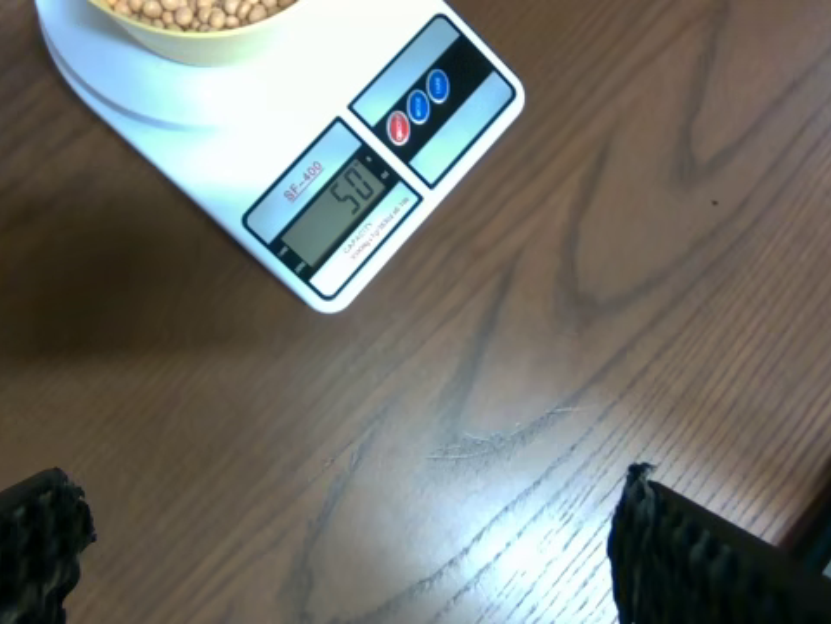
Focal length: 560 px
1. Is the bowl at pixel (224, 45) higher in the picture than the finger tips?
Yes.
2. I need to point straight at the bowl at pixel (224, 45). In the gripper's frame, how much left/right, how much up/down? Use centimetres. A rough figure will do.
You'd move 5 centimetres left and 7 centimetres up.
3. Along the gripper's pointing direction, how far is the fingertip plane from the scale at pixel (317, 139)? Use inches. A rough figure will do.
About 8 inches, forward only.
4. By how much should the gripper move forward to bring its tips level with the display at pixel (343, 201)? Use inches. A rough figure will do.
I'd say 7 inches.
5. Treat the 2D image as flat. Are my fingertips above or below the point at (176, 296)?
The fingertips appear below the point at (176, 296) in the 2D image.
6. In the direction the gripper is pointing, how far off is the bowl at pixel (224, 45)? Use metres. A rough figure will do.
Approximately 0.16 metres.
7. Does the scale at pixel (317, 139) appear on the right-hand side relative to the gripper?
No
